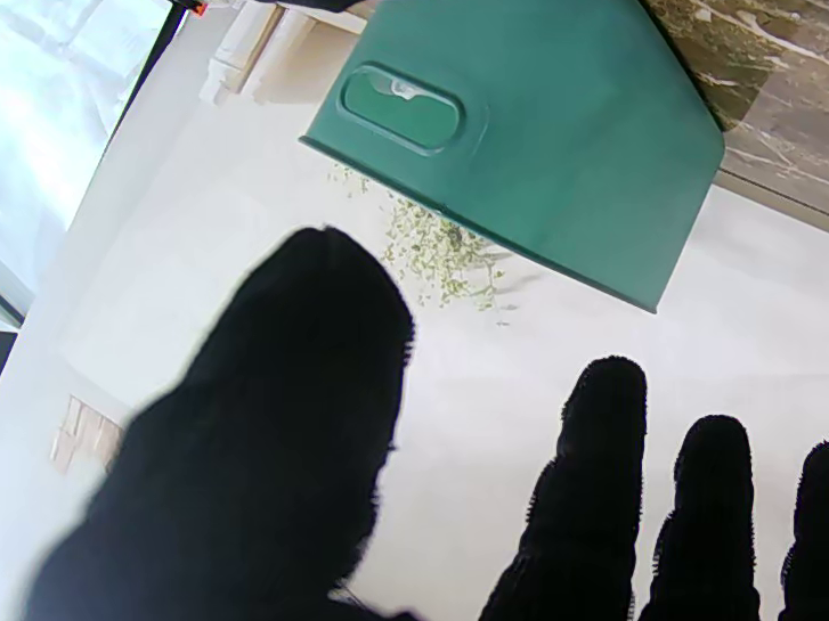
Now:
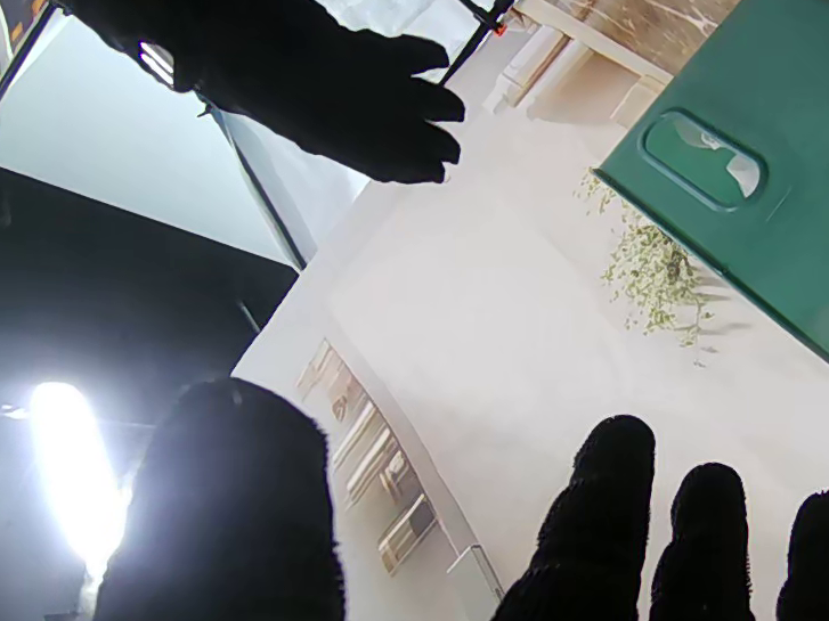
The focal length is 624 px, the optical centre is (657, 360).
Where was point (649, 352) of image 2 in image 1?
[450, 323]
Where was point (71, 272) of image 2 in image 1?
out of view
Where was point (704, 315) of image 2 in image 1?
[495, 274]
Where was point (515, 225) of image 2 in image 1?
[275, 222]
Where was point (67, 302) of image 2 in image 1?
out of view
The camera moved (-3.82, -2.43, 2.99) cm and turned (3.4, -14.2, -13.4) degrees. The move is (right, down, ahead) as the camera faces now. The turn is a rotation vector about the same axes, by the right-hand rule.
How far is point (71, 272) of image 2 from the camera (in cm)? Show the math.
Match in image 1: out of view, so can't triangulate
Depth ≈ 249.1 cm
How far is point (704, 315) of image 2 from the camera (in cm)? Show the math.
Match in image 1: (495, 274)
Lens distortion: small
Corrected for the turn = (495, 274) rotated by (-3.4, 14.2, 13.4) degrees = (671, 297)
Parallax in x = 671 − 704 = -33 px
Pixels from centre = 671 − 657 = 14 px
Depth = (focal length × move right − pixels from centre × move ahead) ÷ parallax = (624 × (-3.82) − 14 × 2.99) ÷ (-33) = (-2383.68 − 41.86) ÷ (-33) = -2425.54 ÷ (-33) = 73.5 cm
